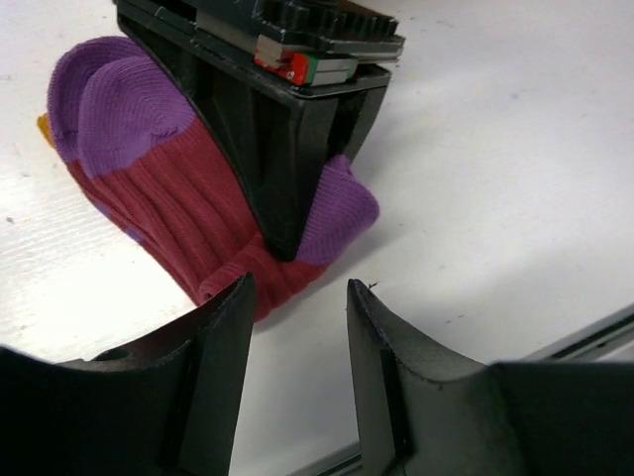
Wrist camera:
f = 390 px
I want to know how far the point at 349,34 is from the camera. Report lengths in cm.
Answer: Maybe 12.6 centimetres.
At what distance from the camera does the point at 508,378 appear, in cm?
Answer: The point at 508,378 sits about 3.3 centimetres away.
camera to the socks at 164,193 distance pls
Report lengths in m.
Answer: Roughly 0.176 metres.
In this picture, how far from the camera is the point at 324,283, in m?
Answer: Roughly 0.200 metres from the viewpoint.
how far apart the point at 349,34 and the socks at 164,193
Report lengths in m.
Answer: That's roughly 0.105 metres.
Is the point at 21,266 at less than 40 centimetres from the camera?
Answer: Yes
